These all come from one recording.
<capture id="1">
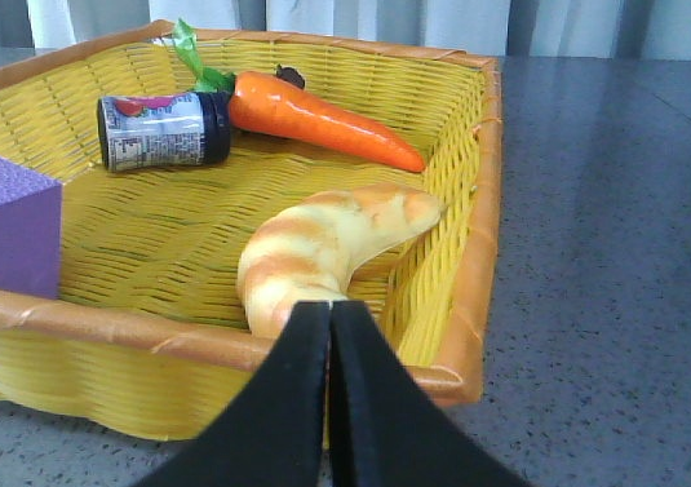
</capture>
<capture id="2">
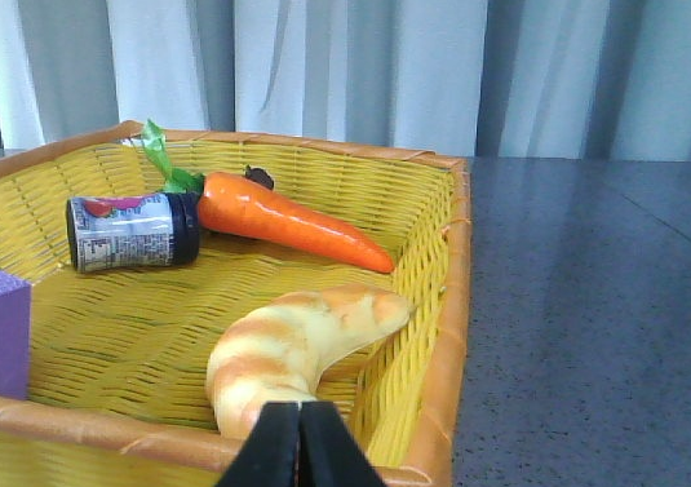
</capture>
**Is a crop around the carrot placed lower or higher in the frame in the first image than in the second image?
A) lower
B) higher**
B) higher

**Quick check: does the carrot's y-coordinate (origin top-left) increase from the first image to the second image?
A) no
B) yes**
B) yes

